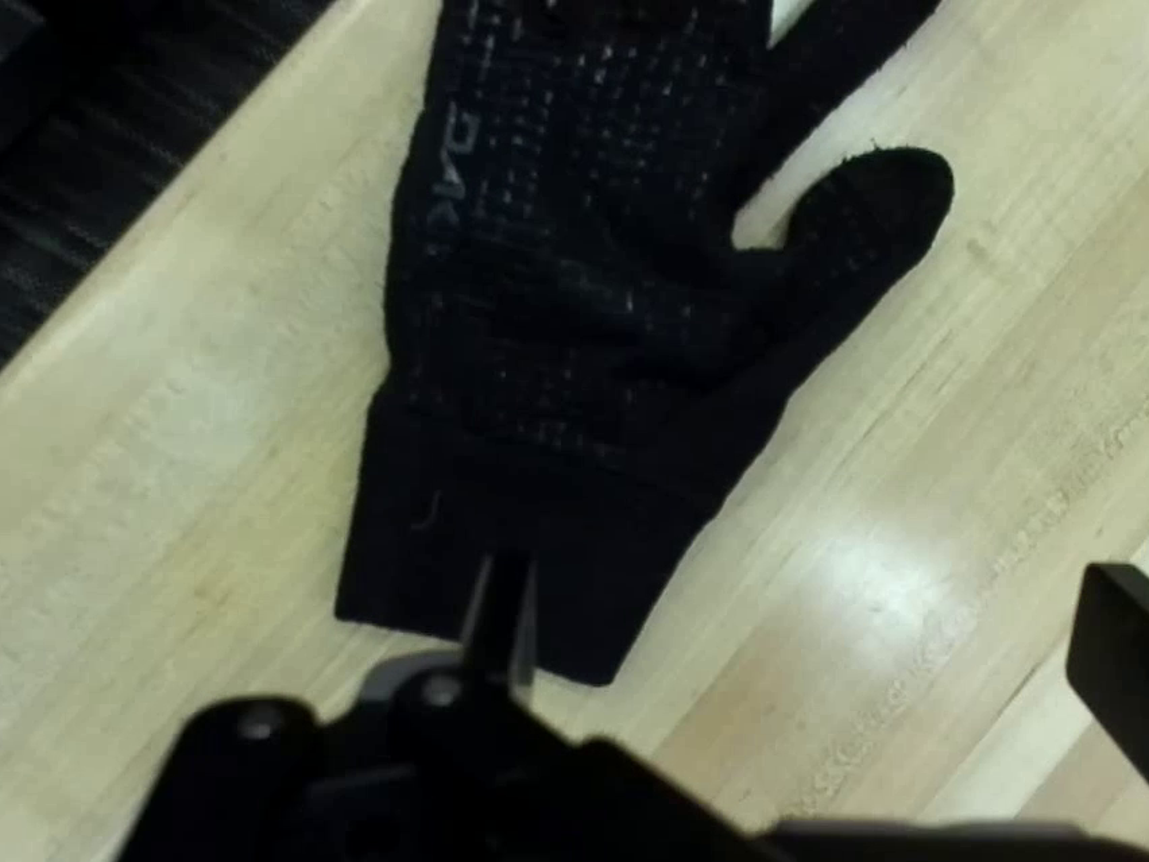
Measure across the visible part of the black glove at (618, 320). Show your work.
Real size ≈ 10.7 cm
Edge pixels: (386, 287), (829, 351)
Size in the image = √((829 − 386)² + (351 − 287)²) = 448 px
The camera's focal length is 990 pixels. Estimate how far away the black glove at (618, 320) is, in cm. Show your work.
Distance = focal length × real size / size in the image = 990 × 10.7 / 448 = 23.6 cm
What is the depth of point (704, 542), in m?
0.265
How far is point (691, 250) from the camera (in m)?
0.217
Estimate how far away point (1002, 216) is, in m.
0.269
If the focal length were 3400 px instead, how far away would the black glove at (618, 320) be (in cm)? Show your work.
Distance = focal length × real size / size in the image = 3400 × 10.7 / 448 = 81.2 cm
